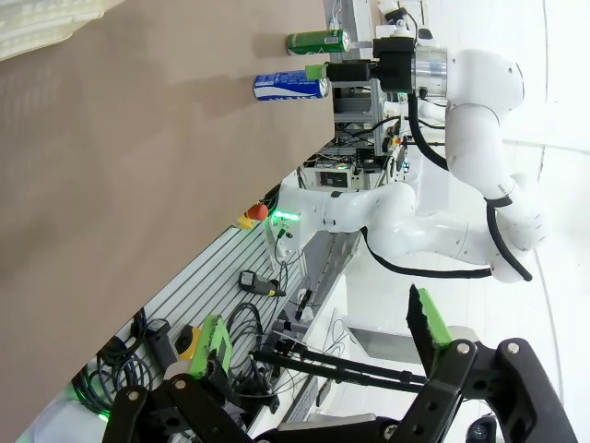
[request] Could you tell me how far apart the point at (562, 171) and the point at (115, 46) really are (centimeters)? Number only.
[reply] 493.8
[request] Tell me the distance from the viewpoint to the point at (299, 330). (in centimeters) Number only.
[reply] 112.6
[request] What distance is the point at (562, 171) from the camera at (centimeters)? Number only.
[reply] 342.4
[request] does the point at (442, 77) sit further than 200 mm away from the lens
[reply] yes
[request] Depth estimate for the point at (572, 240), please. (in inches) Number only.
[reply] 142.9
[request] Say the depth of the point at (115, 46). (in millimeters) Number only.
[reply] 307
